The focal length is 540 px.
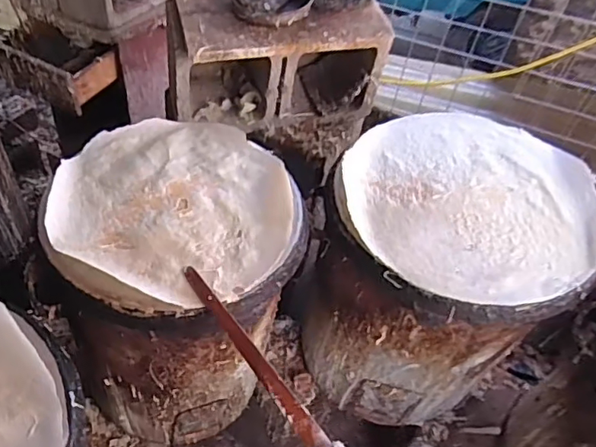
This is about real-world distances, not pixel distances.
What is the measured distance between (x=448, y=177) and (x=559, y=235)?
6.44 inches

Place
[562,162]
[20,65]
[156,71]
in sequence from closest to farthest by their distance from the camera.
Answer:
[562,162] → [20,65] → [156,71]

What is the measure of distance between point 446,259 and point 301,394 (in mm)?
506

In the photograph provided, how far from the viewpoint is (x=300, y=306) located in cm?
128.6

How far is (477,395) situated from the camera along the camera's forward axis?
1.17 metres

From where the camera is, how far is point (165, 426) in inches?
36.31

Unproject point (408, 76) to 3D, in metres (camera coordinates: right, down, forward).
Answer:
(0.260, -0.369, 1.525)

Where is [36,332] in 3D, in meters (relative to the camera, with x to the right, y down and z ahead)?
(-0.312, 0.128, 0.583)

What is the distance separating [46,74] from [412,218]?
3.038 feet

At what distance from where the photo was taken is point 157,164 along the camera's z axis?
804 mm

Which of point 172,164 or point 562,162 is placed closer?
point 172,164

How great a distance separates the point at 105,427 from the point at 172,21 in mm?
782

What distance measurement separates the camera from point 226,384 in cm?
88.0

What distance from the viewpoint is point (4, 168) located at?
49.93 inches

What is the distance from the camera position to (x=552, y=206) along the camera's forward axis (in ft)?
2.83

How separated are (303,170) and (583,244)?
46.7 centimetres

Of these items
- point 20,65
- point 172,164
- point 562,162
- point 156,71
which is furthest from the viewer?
point 156,71

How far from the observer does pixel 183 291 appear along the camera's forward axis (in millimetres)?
660

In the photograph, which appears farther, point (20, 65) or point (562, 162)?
point (20, 65)

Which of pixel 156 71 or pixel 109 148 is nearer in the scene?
pixel 109 148

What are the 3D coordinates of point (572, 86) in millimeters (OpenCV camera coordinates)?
(579, -292, 1389)

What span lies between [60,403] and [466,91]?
4.161 ft

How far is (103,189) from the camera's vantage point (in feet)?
2.47
